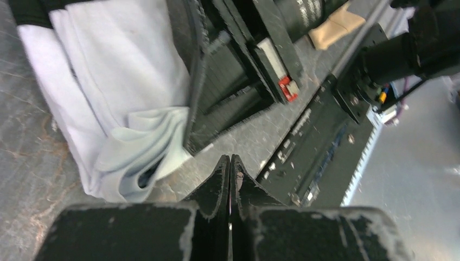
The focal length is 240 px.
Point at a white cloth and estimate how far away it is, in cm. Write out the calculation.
Pixel: (107, 63)
Opposite edges: (57, 121), (186, 71)
Apparent size = √((186 − 57)² + (121 − 71)²) = 138 px
Real size ≈ 9.7 cm
Distance from the camera = focal length × real size ÷ apparent size = 240 × 9.7 ÷ 138 = 16.9 cm
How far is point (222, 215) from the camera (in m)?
0.061
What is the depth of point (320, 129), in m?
0.298
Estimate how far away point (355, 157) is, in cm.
32.2
